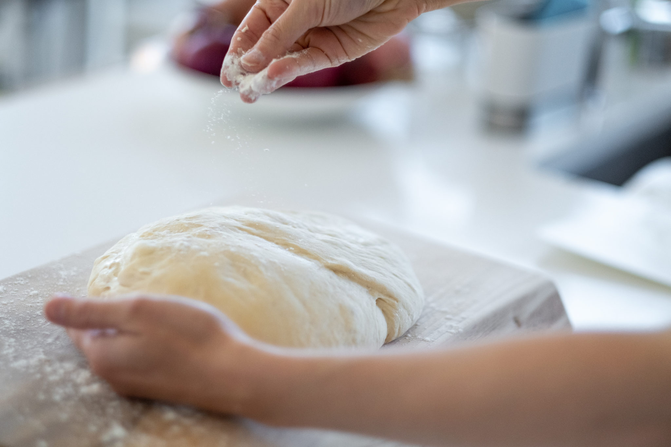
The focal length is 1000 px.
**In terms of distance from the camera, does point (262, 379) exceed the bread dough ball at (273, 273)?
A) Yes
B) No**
B

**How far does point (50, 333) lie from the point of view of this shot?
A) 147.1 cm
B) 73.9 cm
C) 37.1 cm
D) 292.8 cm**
B

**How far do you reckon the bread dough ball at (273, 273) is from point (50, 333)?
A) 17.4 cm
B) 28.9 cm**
A

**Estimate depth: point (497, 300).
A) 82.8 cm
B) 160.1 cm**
A

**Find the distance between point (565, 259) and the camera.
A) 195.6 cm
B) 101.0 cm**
B

